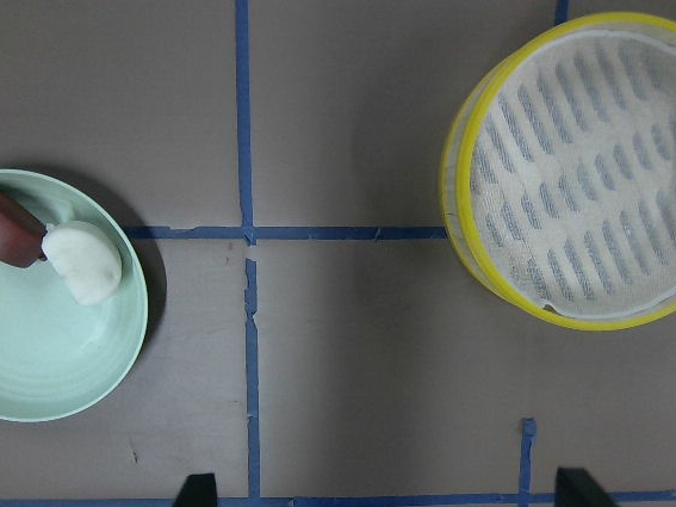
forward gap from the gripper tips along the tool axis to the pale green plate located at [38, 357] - 30 cm
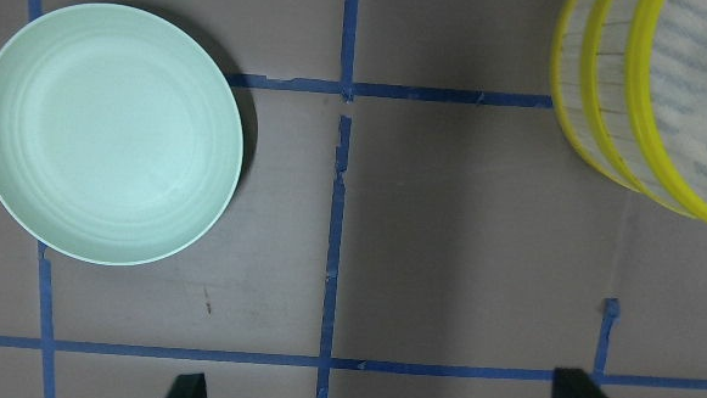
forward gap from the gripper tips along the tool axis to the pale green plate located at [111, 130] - 30 cm
